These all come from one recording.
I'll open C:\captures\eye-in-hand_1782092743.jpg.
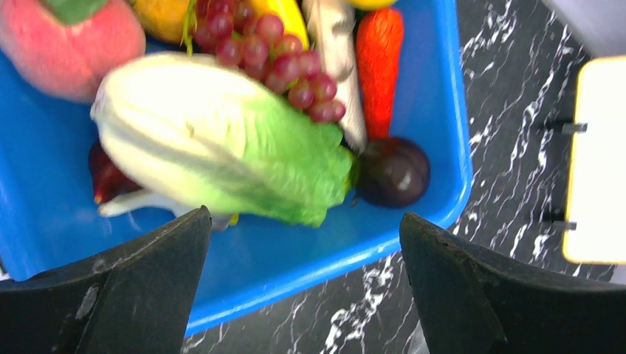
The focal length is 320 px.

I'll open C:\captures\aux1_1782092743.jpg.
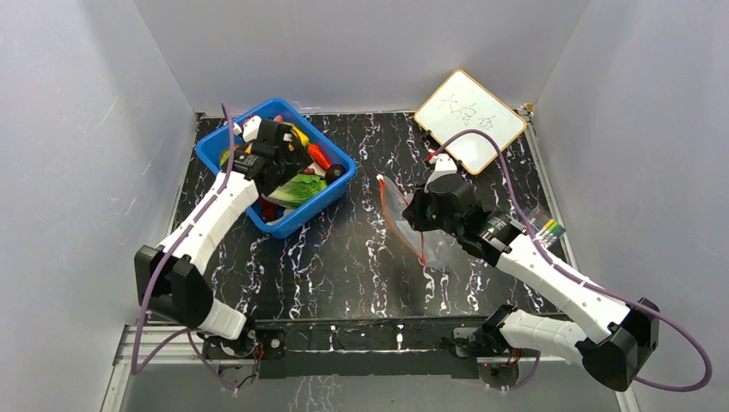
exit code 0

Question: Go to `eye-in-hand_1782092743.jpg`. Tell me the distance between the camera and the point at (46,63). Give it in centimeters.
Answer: The depth is 16.3 cm.

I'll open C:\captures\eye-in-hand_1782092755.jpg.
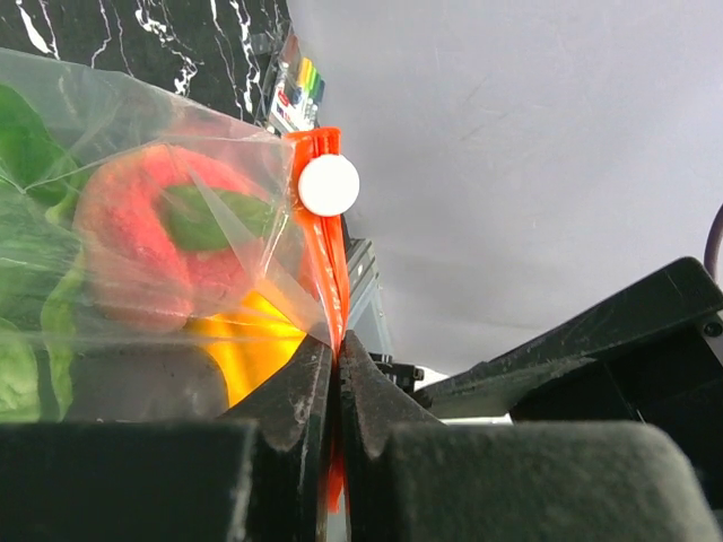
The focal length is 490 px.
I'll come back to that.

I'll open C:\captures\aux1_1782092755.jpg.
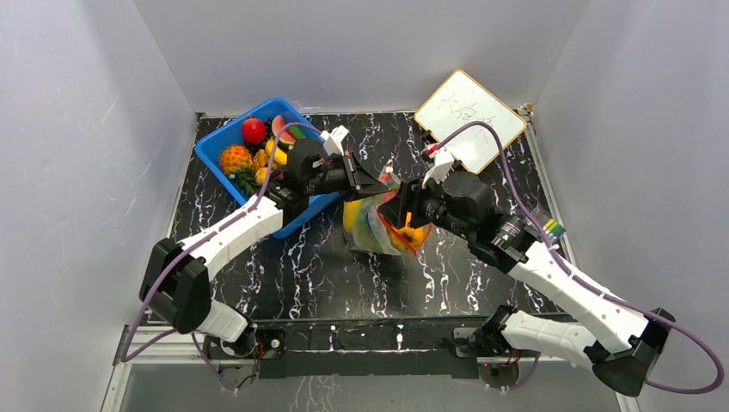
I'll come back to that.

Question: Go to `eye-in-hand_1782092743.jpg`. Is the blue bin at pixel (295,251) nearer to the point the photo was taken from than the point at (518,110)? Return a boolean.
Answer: True

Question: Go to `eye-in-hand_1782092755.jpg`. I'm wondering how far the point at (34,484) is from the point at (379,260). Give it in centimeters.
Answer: Roughly 76.7 cm.

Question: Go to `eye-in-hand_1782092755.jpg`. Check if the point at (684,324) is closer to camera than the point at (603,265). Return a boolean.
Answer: True

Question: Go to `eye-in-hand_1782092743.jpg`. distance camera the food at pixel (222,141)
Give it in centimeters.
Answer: It's about 17.3 cm away.

